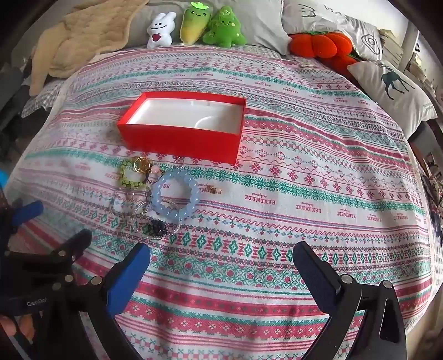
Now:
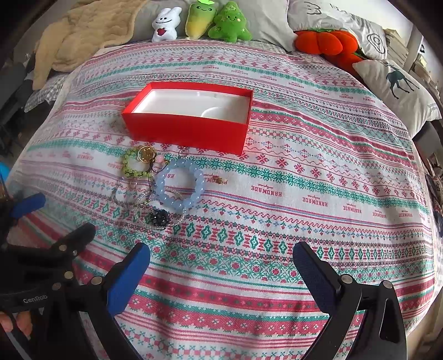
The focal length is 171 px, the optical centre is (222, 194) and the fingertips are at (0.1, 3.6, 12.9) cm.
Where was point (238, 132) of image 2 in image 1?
[231, 142]
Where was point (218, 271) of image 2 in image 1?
[214, 279]
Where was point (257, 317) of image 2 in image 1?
[252, 322]
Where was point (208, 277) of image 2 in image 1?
[205, 285]
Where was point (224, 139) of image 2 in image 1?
[218, 149]
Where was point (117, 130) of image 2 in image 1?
[113, 140]
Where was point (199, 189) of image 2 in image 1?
[194, 199]
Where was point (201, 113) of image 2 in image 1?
[195, 123]
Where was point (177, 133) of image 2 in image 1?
[172, 144]
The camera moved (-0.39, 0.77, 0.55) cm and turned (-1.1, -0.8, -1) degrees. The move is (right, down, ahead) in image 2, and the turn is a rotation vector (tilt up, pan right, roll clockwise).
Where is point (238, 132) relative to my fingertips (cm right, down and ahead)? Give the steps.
Same point in image 1: (231, 142)
Lens distortion: small
Corrected for the turn = (231, 142) rotated by (1.1, 0.8, 1) degrees = (234, 139)
Parallax in y = 139 - 132 = 7 px, too small to triangulate
Depth by eye ≈ 19.8 cm
Right of the camera ≈ 2.0 cm
Down from the camera ≈ -7.6 cm
Offset = (right, down, depth) - fingertips = (2.0, -7.6, 19.8) - (0.1, 3.6, 12.9) = (1.9, -11.2, 6.9) cm
Between the fingers? no
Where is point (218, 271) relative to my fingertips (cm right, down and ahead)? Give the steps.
Same point in image 1: (214, 279)
Lens distortion: small
Corrected for the turn = (214, 279) rotated by (1.1, 0.8, 1) degrees = (215, 275)
Parallax in y = 275 - 271 = 4 px, too small to triangulate
Depth by eye ≈ 15.8 cm
Right of the camera ≈ -0.3 cm
Down from the camera ≈ 7.6 cm
Offset = (right, down, depth) - fingertips = (-0.3, 7.6, 15.8) - (0.1, 3.6, 12.9) = (-0.4, 4.0, 2.9) cm
Between the fingers? no
